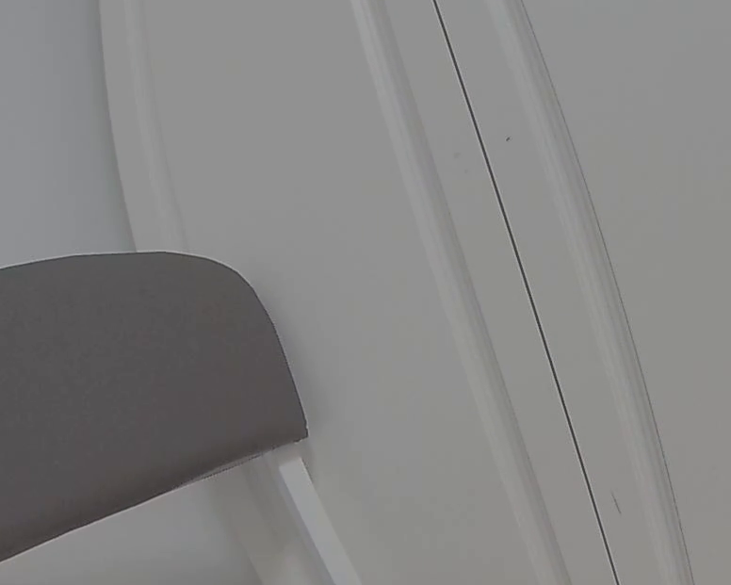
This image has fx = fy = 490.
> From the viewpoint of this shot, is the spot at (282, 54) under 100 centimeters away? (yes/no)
Yes
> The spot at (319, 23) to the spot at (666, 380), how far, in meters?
0.478 meters
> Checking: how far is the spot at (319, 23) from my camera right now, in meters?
0.483 meters
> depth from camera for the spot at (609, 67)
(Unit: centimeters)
37.9 centimeters
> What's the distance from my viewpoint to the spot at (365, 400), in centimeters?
46.7 centimeters
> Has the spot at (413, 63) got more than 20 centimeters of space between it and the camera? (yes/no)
Yes
